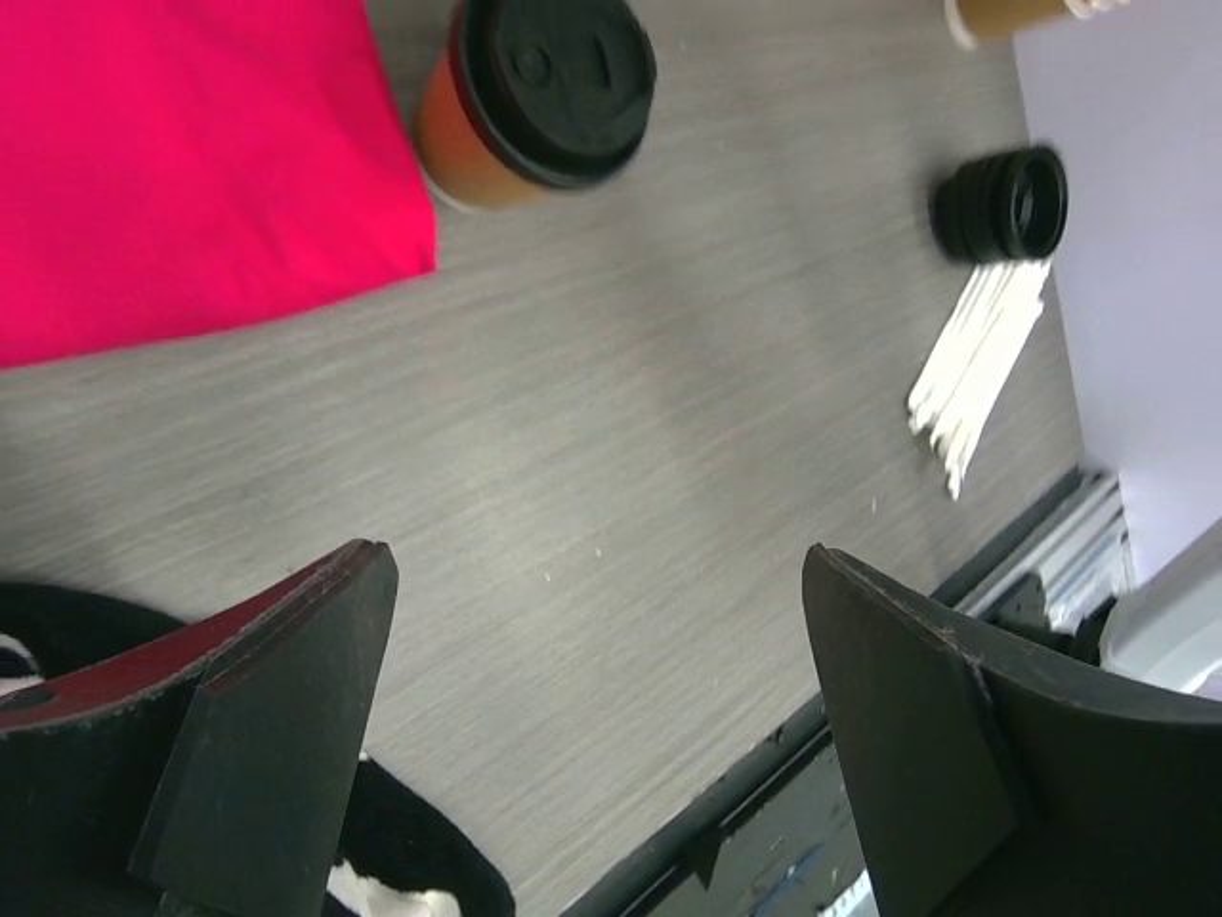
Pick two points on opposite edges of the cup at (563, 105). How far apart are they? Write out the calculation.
True size: about 9.8 cm
Opposite edges: (421, 105), (650, 105)
Size in the image = 650 - 421 = 229 px
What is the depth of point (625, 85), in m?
0.302
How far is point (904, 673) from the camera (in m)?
0.098
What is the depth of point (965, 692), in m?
0.082
